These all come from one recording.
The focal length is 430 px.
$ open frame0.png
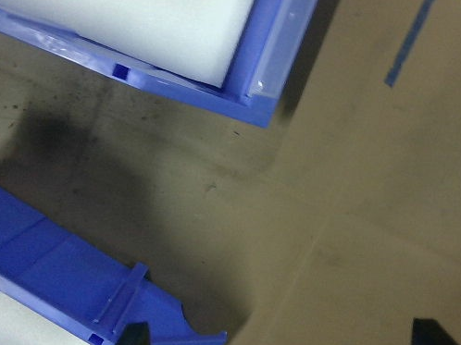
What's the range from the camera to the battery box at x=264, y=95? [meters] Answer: 0.363
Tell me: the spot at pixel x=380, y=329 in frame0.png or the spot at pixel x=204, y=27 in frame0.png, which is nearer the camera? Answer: spot at pixel x=204, y=27 in frame0.png
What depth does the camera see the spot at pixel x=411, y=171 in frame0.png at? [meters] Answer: 0.427
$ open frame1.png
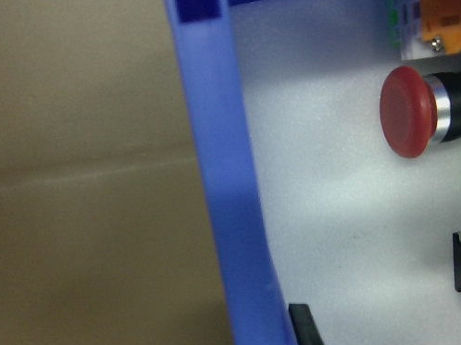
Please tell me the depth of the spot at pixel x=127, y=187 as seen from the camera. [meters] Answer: 0.237
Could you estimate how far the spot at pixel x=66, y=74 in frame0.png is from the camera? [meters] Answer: 0.427
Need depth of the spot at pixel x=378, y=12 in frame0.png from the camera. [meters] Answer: 0.400
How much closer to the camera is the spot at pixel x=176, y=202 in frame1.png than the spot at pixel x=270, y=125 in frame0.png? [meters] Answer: 0.186
